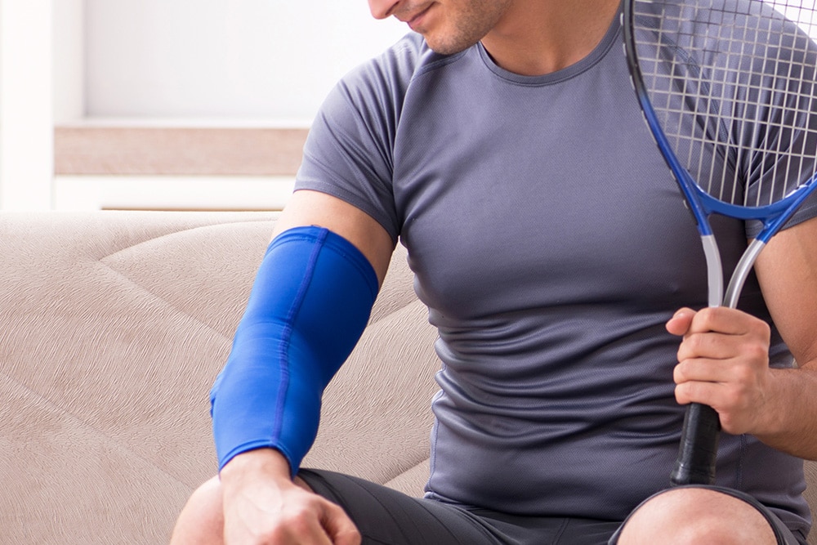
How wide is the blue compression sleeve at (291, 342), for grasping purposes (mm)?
~103 millimetres.

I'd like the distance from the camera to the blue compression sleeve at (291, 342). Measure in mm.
~1484 millimetres.

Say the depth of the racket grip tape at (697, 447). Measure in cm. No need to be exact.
~133 centimetres.

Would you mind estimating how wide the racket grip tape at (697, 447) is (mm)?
~30 millimetres.

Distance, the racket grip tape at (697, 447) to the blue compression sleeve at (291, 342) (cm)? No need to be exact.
~39 centimetres.

